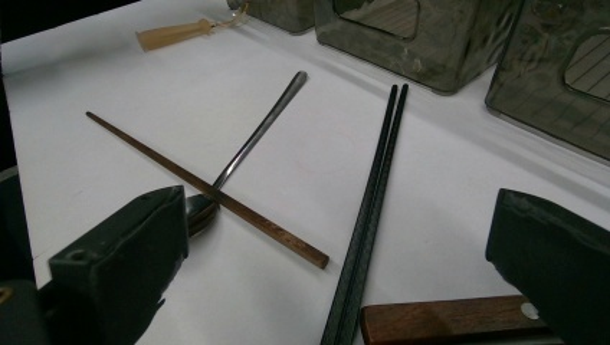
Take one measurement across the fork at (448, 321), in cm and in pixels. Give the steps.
Actual size ≈ 6.2 cm
Edge pixels: (362, 328), (531, 316)
Size in the image = sqrt((531 - 362)^2 + (328 - 316)^2) = 169 px
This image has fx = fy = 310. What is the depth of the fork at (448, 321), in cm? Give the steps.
Distance = focal length * actual size / size in the image = 310 * 6.2 / 169 = 11.4 cm
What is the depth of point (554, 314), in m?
0.07
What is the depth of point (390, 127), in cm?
20.7
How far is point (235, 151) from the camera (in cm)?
21.2
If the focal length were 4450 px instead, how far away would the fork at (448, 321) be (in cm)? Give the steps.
Distance = focal length * actual size / size in the image = 4450 * 6.2 / 169 = 163.3 cm
